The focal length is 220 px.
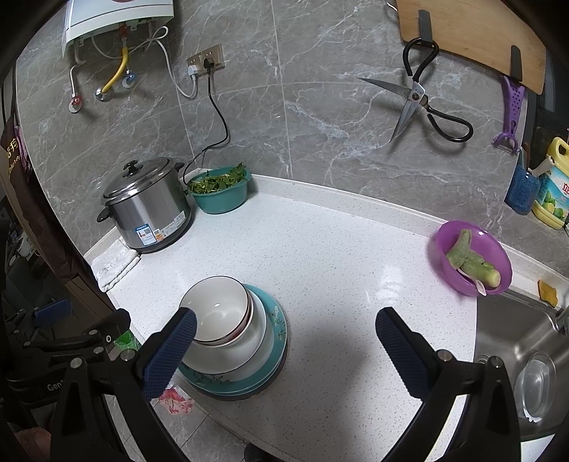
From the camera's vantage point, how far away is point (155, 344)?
7.0cm

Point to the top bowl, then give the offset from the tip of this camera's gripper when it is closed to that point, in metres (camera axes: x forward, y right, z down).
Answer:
[217, 307], offset (0.192, -0.107, 0.061)

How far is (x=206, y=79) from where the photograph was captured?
1.605 feet

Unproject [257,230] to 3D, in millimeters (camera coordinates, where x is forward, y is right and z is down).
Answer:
(550, -70, -41)

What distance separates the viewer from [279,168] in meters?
0.603

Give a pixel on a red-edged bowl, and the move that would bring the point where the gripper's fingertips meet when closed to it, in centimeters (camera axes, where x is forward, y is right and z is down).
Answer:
(249, 315), offset (15.0, -4.8, 5.6)

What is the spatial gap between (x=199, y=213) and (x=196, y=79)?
46.0cm

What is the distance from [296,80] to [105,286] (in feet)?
2.338

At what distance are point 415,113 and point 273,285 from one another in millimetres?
458

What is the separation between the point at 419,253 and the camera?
0.435 m

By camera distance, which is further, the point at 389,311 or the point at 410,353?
the point at 389,311

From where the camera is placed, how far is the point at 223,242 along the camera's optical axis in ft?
1.739

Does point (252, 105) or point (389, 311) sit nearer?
point (389, 311)

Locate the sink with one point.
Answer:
(512, 341)

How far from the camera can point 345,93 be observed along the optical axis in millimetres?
368

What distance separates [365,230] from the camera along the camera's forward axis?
509mm

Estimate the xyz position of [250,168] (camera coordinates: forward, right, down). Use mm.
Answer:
(659, -108, -250)

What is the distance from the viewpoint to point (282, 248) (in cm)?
49.2

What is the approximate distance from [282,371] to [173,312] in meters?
0.251

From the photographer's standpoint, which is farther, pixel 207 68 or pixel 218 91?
pixel 218 91
